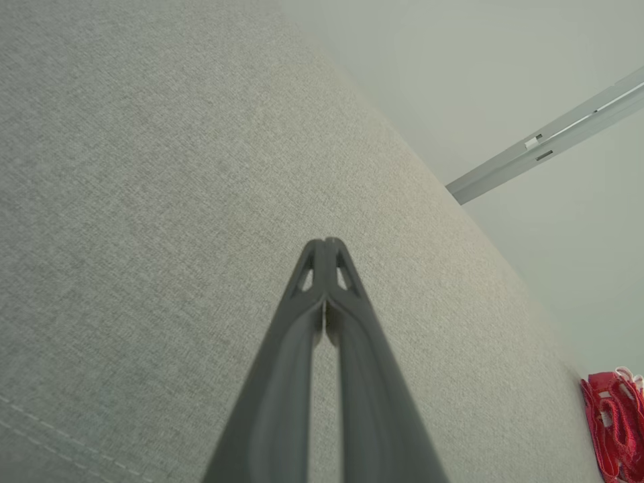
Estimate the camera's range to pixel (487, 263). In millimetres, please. 444
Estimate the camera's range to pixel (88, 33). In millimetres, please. 185
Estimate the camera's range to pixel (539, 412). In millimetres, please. 350
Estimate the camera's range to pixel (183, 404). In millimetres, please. 151
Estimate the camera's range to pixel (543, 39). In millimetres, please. 587
